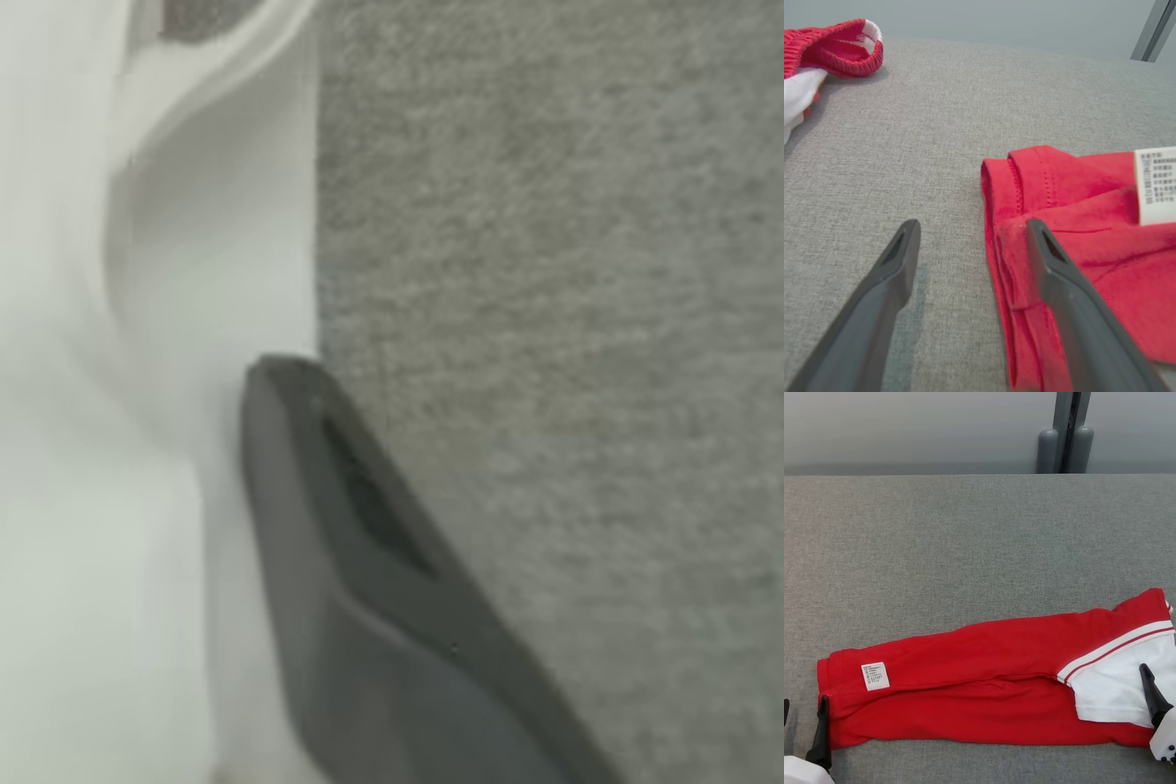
Input: please estimate depth for the point at 189,491
Report lengths in centimeters. Leave out the unit.
Output: 9.0
Input: The point at 668,729 is how far from the point at 665,670, in centimeters? Leave out the unit.
Output: 0.3
Input: Depth of the point at 518,40 from the viewer, in centimeters? Leave out the unit.
Output: 11.1
Input: Compute the depth of the point at 583,653 in camera coordinates. Report lengths in centimeters. Leave out the unit.
Output: 9.3
Input: Guess how far the point at 665,670 is from the lens. Report lengths in centimeters. Leave out the unit.
Output: 9.3
Input: Looking at this photo, what's the depth of the point at 640,488, in centimeters? Leave out the unit.
Output: 9.7
Input: what is distance of the point at 668,729 to the camera
Report lengths in centimeters. Leave out the unit.
Output: 9.1
